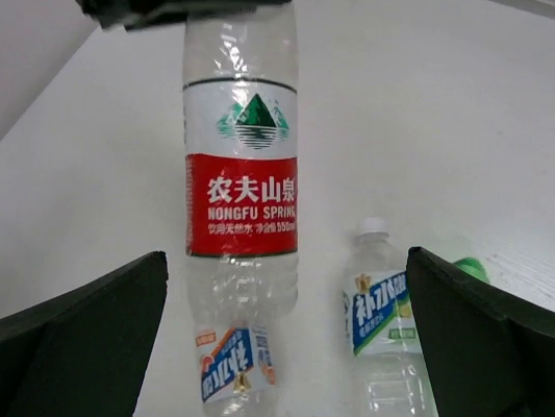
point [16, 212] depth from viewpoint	0.63 m
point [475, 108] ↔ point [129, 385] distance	0.46 m
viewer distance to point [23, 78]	0.69 m
